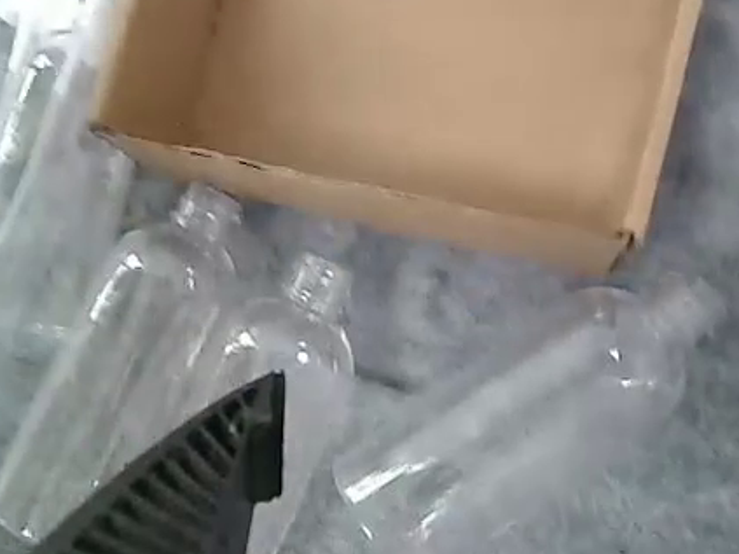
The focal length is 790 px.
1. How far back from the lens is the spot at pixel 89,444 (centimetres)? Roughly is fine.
The camera is 27 centimetres from the spot at pixel 89,444.
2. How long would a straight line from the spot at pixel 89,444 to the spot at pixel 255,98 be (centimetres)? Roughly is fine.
Roughly 13 centimetres.
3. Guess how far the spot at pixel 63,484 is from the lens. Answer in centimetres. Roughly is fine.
Roughly 27 centimetres.
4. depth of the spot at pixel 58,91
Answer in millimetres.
It's 297 millimetres away.
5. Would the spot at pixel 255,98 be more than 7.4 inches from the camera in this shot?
Yes.
